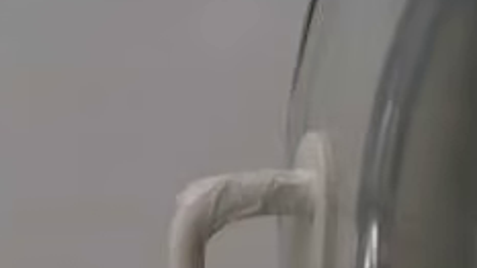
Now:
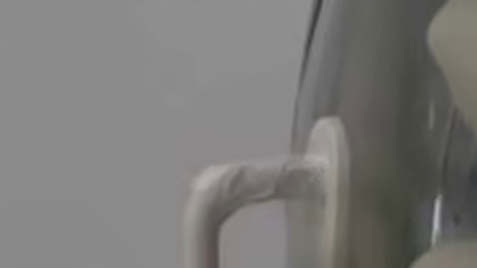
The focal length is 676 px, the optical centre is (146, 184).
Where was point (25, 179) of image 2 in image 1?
[72, 186]
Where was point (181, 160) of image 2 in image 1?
[228, 172]
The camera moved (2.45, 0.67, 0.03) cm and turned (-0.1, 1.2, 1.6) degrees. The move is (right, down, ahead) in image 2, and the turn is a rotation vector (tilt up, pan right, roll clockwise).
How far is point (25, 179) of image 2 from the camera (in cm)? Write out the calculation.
In image 1: (72, 186)
Lens distortion: small
With the camera's turn undone = (72, 186) rotated by (0.1, -1.2, -1.6) degrees = (58, 187)
Shift in x = 58 - 25 = 33 px
Pixels from centre = 58 - 146 = -88 px
Depth = (focal length * move right - pixels from centre * move ahead) / shift = (676 * 2.45 - (-88) * 0.03) / 33 = (1656.2 - (-2.64)) / 33 = 1658.84 / 33 = 50.3 cm
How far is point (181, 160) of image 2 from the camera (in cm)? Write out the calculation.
In image 1: (228, 172)
Lens distortion: small
With the camera's turn undone = (228, 172) rotated by (0.1, -1.2, -1.6) degrees = (213, 169)
Shift in x = 213 - 181 = 32 px
Pixels from centre = 213 - 146 = 67 px
Depth = (focal length * move right - pixels from centre * move ahead) / shift = (676 * 2.45 - 67 * 0.03) / 32 = (1656.2 - 2.01) / 32 = 1654.19 / 32 = 51.7 cm
